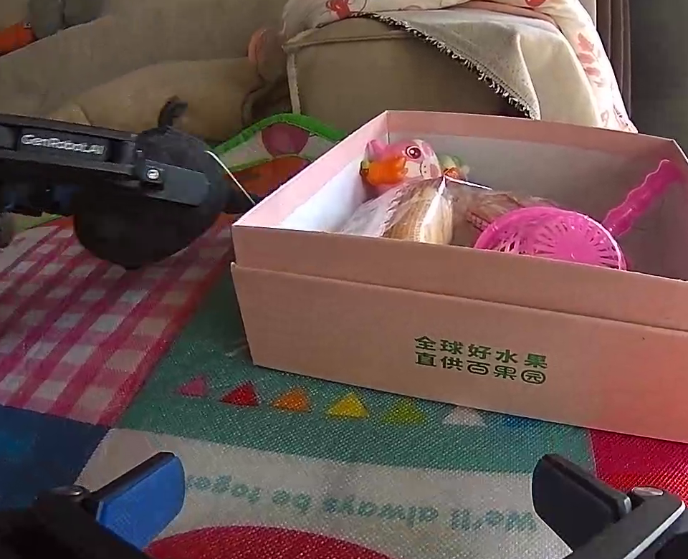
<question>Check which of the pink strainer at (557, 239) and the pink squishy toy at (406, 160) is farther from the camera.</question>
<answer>the pink squishy toy</answer>
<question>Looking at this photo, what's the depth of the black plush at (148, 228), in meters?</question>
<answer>0.266 meters</answer>
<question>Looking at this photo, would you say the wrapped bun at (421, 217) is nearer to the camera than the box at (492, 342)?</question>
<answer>no</answer>
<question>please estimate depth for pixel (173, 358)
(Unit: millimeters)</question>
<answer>247 millimeters</answer>
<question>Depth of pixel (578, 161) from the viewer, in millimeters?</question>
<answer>317 millimeters</answer>
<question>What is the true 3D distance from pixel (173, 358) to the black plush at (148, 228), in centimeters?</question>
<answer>7.1 centimeters</answer>
